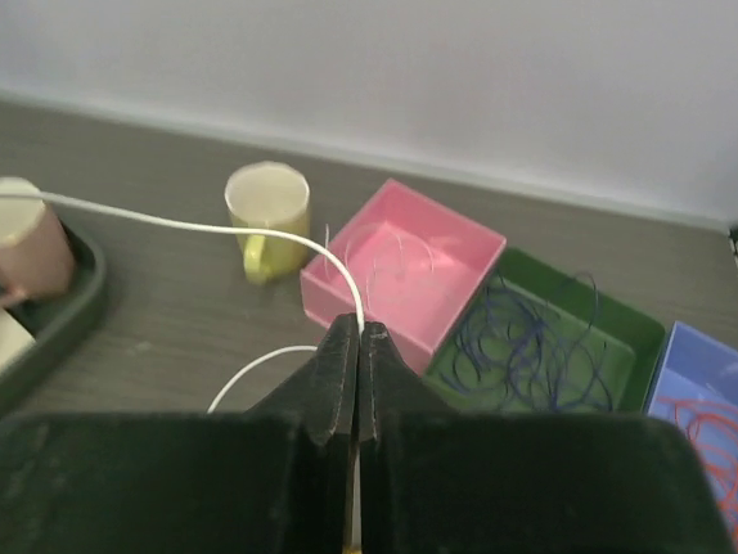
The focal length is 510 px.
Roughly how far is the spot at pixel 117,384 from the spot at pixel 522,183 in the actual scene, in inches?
22.0 in
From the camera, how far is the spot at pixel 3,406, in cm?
45.5 cm
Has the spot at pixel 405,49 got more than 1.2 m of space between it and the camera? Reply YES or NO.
NO
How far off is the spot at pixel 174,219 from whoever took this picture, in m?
0.615 m
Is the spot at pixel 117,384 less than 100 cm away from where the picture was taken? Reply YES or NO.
YES
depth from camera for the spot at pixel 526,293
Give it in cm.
58.0 cm
